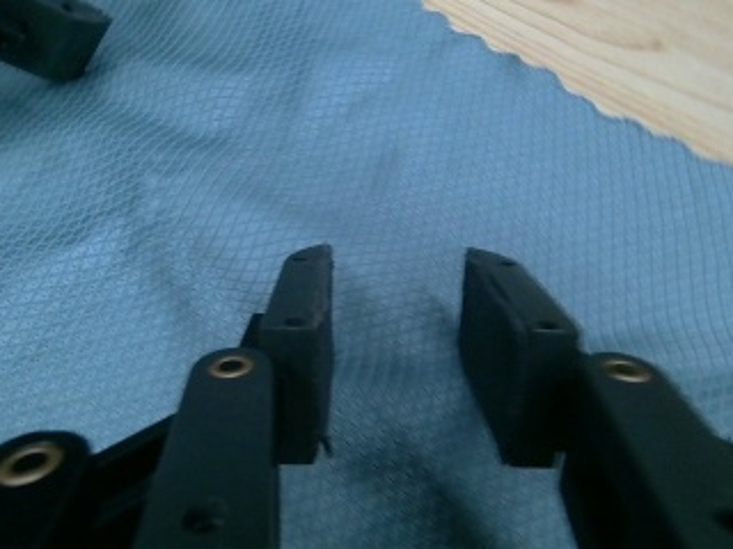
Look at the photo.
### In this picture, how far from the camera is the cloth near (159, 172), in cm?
12.9

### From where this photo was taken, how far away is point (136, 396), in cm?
8.9

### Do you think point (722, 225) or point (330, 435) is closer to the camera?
point (330, 435)

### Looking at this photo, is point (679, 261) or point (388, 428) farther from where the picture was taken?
point (679, 261)

